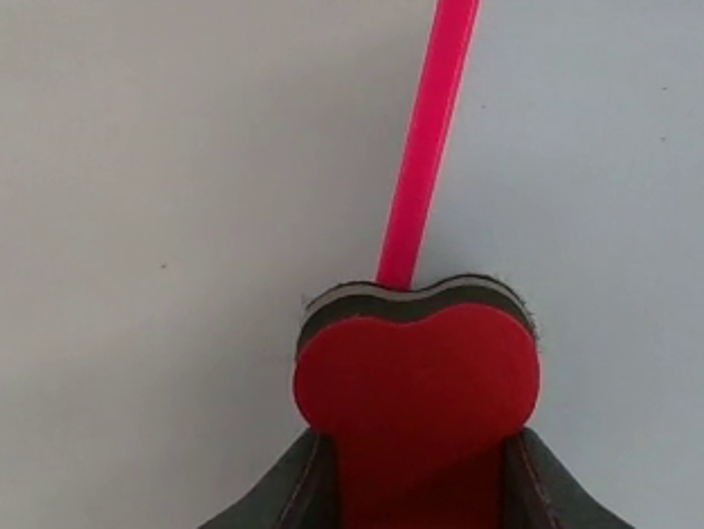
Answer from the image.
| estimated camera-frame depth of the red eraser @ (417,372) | 13cm. |
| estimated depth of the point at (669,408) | 25cm. |
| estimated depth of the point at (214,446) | 26cm. |
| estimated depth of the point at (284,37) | 29cm. |
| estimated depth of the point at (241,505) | 11cm. |
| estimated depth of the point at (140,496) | 26cm. |
